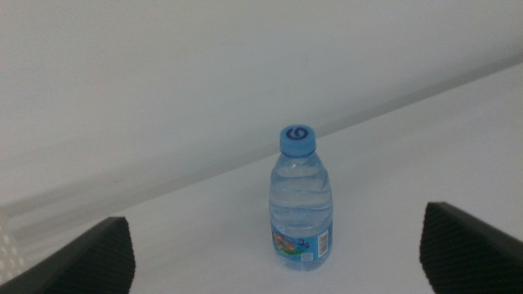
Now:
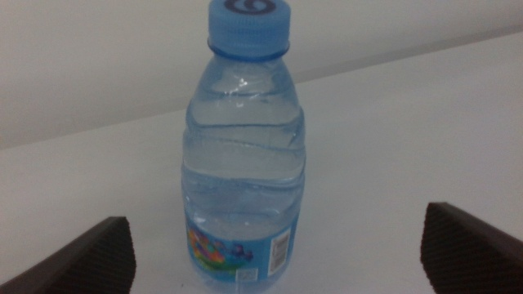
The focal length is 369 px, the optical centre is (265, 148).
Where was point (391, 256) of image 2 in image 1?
[394, 245]
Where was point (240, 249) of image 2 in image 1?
[302, 242]
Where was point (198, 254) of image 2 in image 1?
[280, 247]
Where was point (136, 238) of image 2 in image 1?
[242, 242]
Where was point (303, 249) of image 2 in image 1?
[340, 244]
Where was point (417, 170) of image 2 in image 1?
[417, 190]
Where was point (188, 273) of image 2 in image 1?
[274, 260]
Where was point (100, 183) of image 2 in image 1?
[216, 212]
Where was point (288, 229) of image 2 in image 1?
[326, 230]
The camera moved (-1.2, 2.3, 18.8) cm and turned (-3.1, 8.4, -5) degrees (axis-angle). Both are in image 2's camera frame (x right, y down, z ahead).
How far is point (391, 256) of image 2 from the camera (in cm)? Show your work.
In image 1: (394, 245)
Lens distortion: small
Without the rotation = (394, 245) rotated by (3.1, -8.4, 5) degrees = (327, 229)
Parallax in x = 327 - 391 = -64 px
Pixels from centre = 327 - 265 = 62 px
Depth = (focal length * move right - pixels from centre * move ahead) / parallax = (369 * (-1.2) - 62 * 18.8) / (-64) = (-442.8 - 1165.6) / (-64) = -1608.4 / (-64) = 25.1 cm
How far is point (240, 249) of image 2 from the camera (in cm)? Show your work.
In image 1: (302, 242)
Lens distortion: small
Without the rotation = (302, 242) rotated by (3.1, -8.4, 5) degrees = (240, 221)
Parallax in y = 221 - 249 = -28 px
Pixels from centre = 221 - 148 = 73 px
Depth = (focal length * move down - pixels from centre * move ahead) / parallax = (369 * 2.3 - 73 * 18.8) / (-28) = (848.7 - 1372.4) / (-28) = -523.7 / (-28) = 18.7 cm
